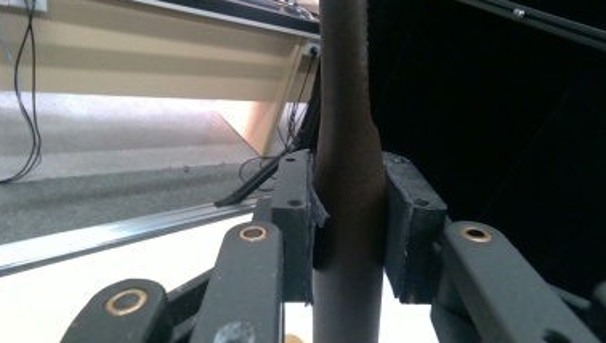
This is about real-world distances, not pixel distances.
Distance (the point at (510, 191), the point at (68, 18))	143.0 cm
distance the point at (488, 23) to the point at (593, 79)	31.1 cm
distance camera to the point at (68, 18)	107.8 cm
